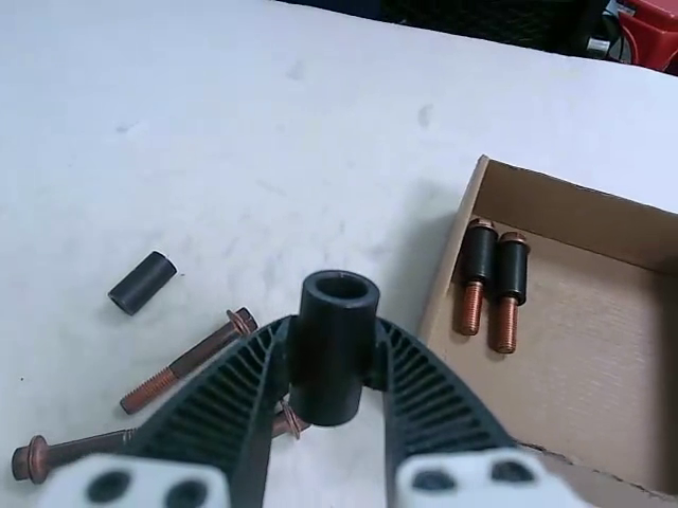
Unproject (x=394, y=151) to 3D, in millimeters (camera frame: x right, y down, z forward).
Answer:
(34, -76, 353)

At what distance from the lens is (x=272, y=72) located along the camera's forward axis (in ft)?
1.32

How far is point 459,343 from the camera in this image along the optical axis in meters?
0.27

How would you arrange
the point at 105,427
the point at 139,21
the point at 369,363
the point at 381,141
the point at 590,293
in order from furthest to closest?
the point at 139,21 → the point at 381,141 → the point at 590,293 → the point at 105,427 → the point at 369,363

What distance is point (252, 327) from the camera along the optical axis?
26.3cm

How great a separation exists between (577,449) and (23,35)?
1.751 ft

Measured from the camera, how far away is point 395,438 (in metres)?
0.09

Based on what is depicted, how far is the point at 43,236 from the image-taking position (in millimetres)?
301

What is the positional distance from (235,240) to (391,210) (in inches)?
4.11

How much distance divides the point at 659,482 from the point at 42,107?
470 millimetres

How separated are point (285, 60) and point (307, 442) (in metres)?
0.32

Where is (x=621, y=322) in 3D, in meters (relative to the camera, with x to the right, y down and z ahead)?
(0.158, 0.039, 0.279)

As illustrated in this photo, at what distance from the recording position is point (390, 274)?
29.2cm

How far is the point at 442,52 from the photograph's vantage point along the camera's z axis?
428 mm

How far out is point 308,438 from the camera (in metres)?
0.24

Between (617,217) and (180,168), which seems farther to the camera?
(180,168)

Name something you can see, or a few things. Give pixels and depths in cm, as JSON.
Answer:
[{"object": "box", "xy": [563, 218], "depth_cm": 29.2}]

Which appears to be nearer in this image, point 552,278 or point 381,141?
point 552,278
